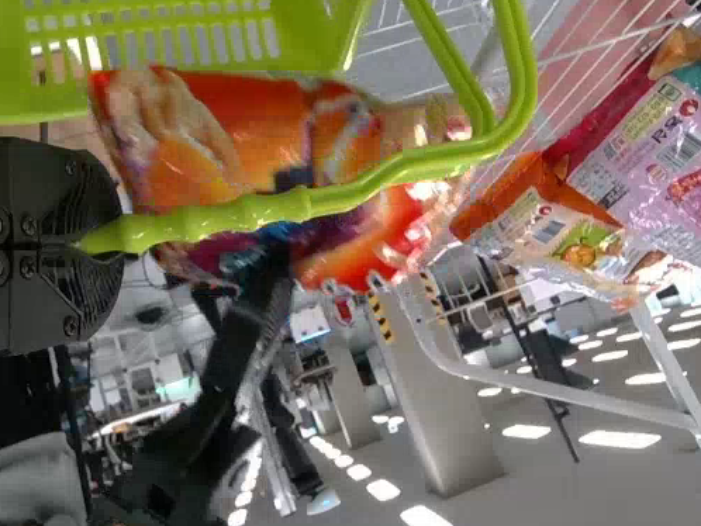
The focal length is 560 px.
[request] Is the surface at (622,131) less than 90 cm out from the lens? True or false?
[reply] True.
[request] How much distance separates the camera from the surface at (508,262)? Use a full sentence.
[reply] In this image, the depth of the surface at (508,262) is roughly 61 cm.
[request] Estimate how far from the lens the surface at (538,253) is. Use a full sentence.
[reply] The estimated depth of the surface at (538,253) from the camera is 57 cm.
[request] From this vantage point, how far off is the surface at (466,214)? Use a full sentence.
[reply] The distance between the camera and the surface at (466,214) comes out to 61 cm.
